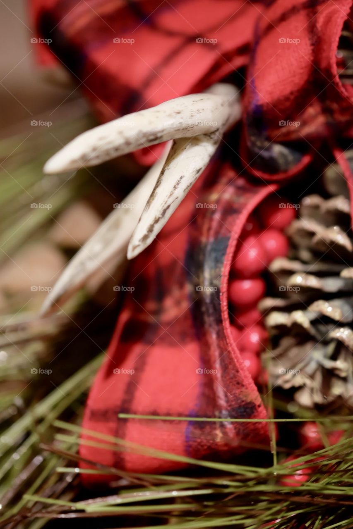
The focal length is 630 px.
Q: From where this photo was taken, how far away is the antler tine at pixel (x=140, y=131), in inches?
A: 6.6 in.
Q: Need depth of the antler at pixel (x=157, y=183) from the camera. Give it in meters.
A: 0.175 m.
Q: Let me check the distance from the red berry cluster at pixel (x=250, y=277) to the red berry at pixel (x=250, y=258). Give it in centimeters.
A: 0.7 cm.
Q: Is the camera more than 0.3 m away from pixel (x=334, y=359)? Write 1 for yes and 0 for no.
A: 0
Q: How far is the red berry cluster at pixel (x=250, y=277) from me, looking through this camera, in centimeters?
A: 19.1 cm.
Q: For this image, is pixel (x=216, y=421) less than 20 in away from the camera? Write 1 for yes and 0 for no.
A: 1
